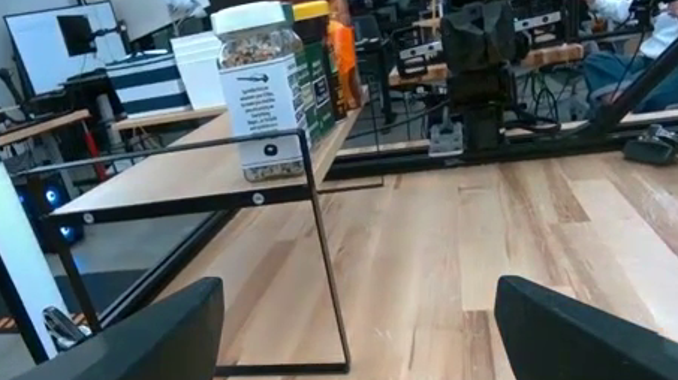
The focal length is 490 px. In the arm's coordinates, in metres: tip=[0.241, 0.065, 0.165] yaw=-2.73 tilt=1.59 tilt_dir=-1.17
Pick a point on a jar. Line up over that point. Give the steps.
Jar: at (250, 26)
Going straight down, the gripper lands: below the image
Offset right in the image ~ -0.038 m
Offset up in the image ~ 0.212 m
Image right, in the arm's axes = (cos(yaw), sin(yaw)) = (cos(-2.73), sin(-2.73)) = (-0.916, -0.400)
Image up, in the arm's axes = (-sin(yaw), cos(yaw)) = (0.400, -0.916)
Move = offset right * image right + offset up * image up = -0.038 * (-0.916, -0.400) + 0.212 * (0.400, -0.916) = (0.120, -0.179) m
Target = tip + move = (0.241, 0.065) + (0.120, -0.179) = (0.361, -0.114) m
Distance to move = sqrt(0.120**2 + (-0.179)**2) = 0.216 m
Lined up before moving (within 0.02 m)? 0.216 >= 0.02, so no
